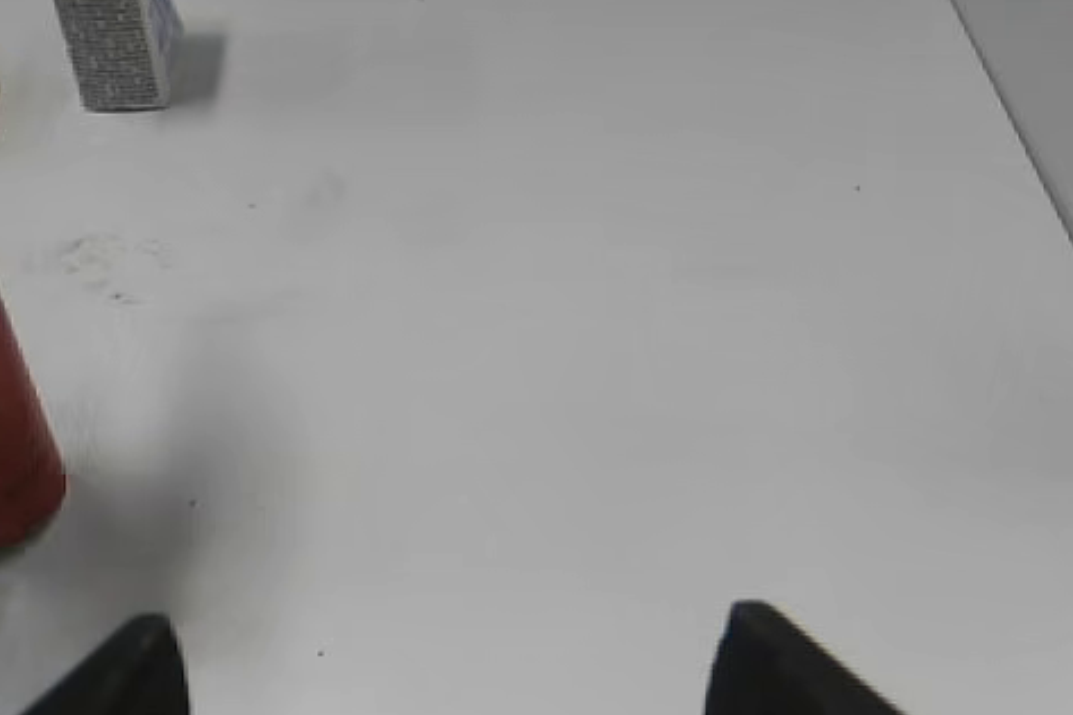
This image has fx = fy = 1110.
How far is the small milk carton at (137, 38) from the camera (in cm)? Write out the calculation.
True size: about 5.9 cm
Edge pixels: (64, 38), (180, 38)
Size in pixels = 180 - 64 = 116 px
Depth = focal length * true size / size in pixels = 1110 * 5.9 / 116 = 56.5 cm
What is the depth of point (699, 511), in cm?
38.9
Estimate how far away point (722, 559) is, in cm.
37.6
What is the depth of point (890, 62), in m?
0.546
